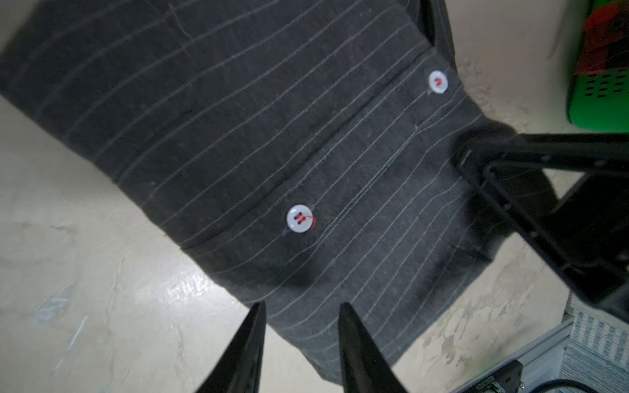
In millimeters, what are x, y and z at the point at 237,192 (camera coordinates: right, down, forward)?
(-29, 1, 97)

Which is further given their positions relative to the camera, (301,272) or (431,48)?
(431,48)

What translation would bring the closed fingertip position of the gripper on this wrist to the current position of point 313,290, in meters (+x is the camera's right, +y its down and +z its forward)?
(0.006, -0.005, 0.013)

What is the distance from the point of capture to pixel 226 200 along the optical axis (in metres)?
0.095

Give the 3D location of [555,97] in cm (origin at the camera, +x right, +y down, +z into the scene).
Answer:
(34.2, -11.6, 29.6)

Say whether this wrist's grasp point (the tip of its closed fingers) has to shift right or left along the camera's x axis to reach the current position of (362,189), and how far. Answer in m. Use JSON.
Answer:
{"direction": "right", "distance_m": 0.031}

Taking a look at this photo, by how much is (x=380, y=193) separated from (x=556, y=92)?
37.2 cm

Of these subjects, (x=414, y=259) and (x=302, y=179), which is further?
(x=414, y=259)

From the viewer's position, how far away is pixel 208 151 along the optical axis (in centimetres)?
9.3

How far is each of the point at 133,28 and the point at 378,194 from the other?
0.407ft

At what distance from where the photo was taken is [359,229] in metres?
0.111

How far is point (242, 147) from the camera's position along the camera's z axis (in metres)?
0.097

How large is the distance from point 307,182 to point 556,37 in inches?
15.63

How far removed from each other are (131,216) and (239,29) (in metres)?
0.121

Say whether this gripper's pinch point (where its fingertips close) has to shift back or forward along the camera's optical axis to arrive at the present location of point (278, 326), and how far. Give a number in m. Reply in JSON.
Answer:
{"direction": "forward", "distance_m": 0.020}

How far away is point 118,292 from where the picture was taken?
142 mm

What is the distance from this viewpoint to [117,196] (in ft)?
0.437

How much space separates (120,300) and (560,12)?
52.4 centimetres

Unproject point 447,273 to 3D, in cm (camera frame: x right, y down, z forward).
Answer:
(8.8, 4.7, 13.2)

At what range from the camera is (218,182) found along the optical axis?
9.4cm

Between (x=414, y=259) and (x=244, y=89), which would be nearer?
(x=244, y=89)

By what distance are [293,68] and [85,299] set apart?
179 mm

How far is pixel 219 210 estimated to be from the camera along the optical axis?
95 millimetres

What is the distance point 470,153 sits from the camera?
0.380ft

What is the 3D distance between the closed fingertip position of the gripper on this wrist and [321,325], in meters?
0.025
